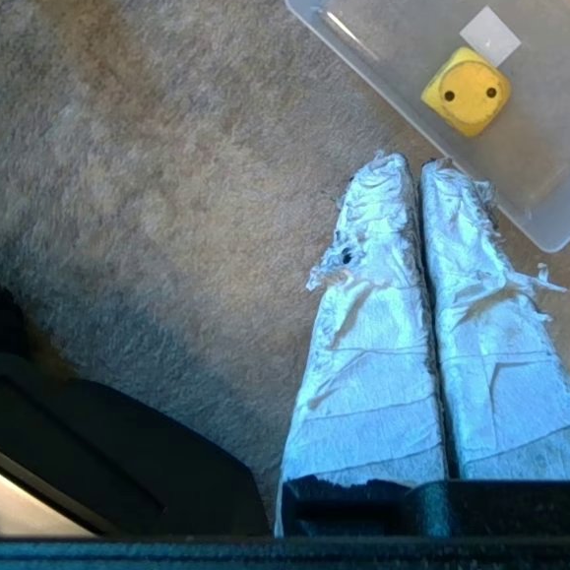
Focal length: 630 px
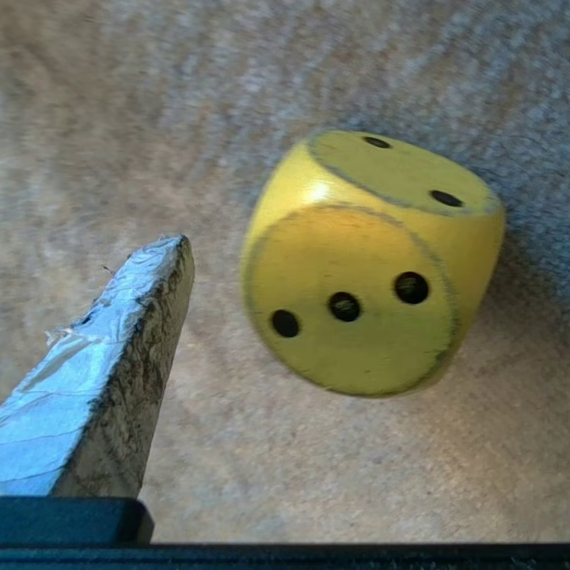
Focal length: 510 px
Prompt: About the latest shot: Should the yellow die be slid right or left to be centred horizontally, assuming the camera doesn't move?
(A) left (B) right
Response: A

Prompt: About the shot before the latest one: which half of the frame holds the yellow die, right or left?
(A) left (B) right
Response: B

